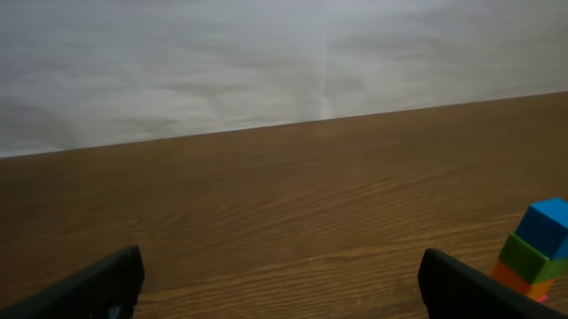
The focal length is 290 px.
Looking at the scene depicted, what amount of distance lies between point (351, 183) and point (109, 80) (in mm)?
475

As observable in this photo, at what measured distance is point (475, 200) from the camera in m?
0.40

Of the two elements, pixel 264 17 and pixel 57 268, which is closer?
pixel 57 268

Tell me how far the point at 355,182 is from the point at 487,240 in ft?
0.59

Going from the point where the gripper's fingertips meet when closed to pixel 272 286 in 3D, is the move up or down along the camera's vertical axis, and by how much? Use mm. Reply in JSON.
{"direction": "down", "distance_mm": 94}

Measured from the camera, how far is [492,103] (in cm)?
74.6

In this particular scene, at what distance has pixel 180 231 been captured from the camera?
1.207ft

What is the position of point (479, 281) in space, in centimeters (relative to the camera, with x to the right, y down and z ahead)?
(5.1, 3.0, 7.1)

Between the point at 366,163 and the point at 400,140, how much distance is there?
0.12 metres

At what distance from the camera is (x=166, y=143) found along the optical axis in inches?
23.19

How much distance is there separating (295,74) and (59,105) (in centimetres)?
46.1

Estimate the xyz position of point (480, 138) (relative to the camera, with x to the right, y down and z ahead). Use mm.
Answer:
(404, -43, 567)

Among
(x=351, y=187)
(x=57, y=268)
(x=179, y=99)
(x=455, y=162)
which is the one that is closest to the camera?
(x=57, y=268)

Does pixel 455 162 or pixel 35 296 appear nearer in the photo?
pixel 35 296

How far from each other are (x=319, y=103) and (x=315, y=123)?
4.7 centimetres

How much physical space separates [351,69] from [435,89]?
239 millimetres

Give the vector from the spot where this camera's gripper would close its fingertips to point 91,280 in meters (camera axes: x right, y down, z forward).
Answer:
(-0.049, -0.004, -0.022)

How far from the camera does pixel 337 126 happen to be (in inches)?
25.29

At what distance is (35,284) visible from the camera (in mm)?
304

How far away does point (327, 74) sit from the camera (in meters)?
0.63

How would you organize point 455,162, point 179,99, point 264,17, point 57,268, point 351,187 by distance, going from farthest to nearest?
point 179,99 > point 264,17 > point 455,162 > point 351,187 > point 57,268

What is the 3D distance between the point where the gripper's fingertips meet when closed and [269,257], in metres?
0.24

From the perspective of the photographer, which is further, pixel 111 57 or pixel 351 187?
pixel 111 57

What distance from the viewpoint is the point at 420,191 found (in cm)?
42.4

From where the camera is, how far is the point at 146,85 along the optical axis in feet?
1.82

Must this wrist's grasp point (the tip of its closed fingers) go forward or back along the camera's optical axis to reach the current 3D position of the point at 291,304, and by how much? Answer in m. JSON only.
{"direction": "forward", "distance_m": 0.180}

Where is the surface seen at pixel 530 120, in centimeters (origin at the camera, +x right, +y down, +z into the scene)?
(56.8, -8.8, 64.0)
